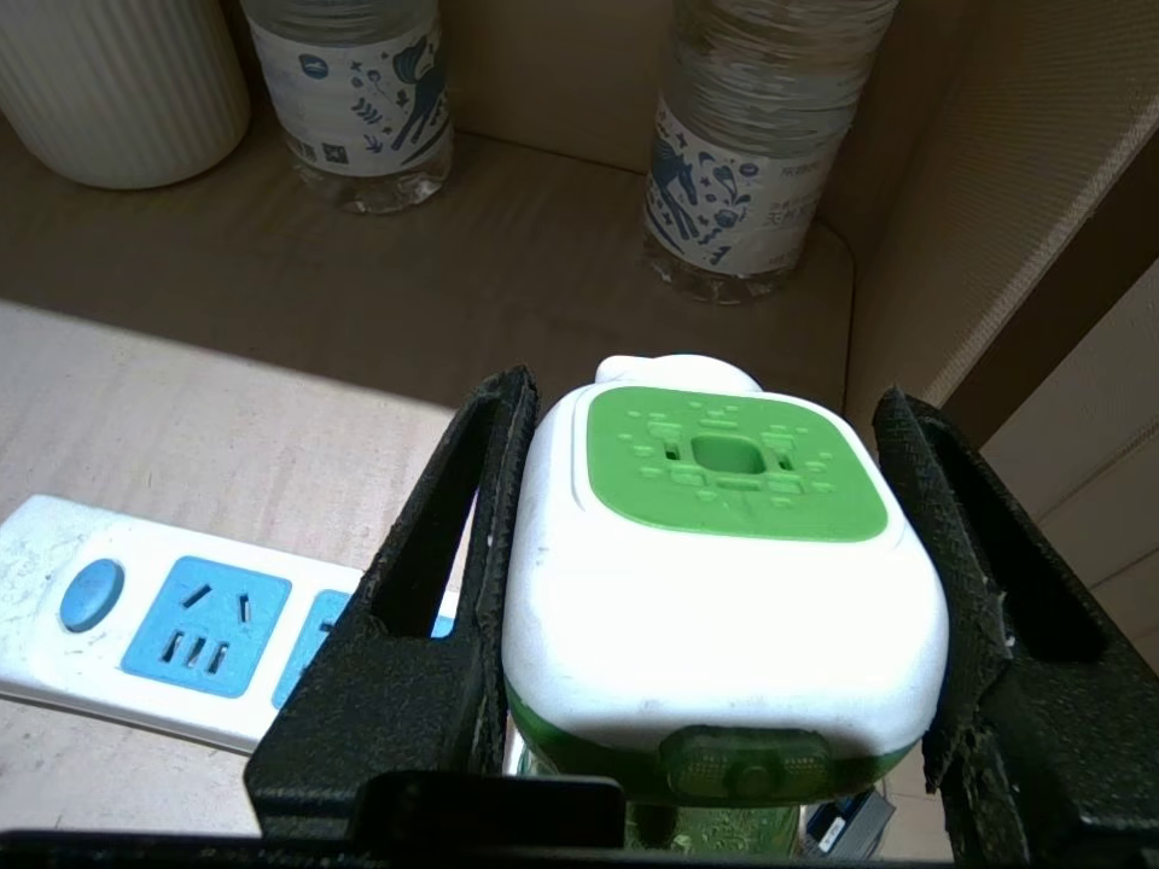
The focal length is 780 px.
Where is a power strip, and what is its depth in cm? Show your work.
Location: (132, 619)
Opposite edges: (116, 718), (162, 526)
Size in pixels = sqrt((162 - 116)**2 + (718 - 526)**2) = 197 px
Real size ~ 5.3 cm
Distance = focal length * real size / size in pixels = 780 * 5.3 / 197 = 21.0 cm
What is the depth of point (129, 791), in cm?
20.9
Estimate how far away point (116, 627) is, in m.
0.211
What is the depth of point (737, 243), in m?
0.296
